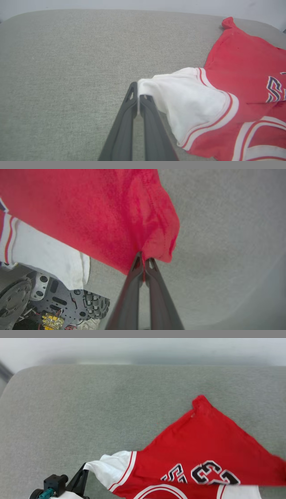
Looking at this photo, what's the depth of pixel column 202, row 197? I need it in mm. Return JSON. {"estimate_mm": 132}
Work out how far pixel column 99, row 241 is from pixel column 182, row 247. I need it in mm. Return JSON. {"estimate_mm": 112}
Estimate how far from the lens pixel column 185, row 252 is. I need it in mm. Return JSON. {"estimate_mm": 158}
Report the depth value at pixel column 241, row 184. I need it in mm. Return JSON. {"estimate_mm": 130}
